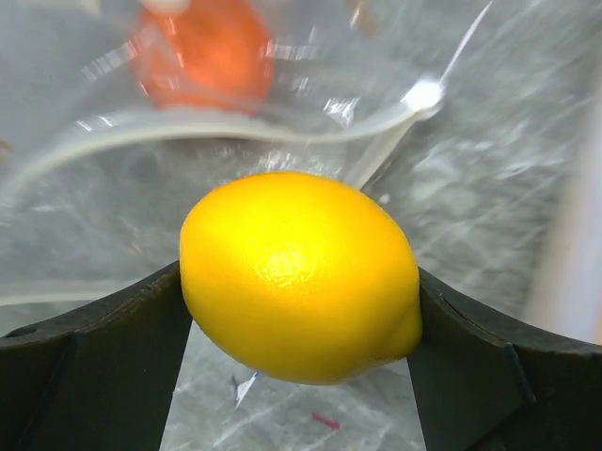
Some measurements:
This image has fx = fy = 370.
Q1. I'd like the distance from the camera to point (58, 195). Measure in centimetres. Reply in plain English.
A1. Point (58, 195) lies at roughly 23.8 cm from the camera.

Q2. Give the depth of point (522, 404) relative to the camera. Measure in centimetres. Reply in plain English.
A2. The depth of point (522, 404) is 6.0 cm.

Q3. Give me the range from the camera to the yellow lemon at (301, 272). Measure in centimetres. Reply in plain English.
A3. The yellow lemon at (301, 272) appears at a camera distance of 9.9 cm.

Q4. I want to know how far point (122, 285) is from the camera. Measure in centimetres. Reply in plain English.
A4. The estimated depth of point (122, 285) from the camera is 22.7 cm.

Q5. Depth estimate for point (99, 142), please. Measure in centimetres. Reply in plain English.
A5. From where the picture was taken, point (99, 142) is about 24.0 cm away.

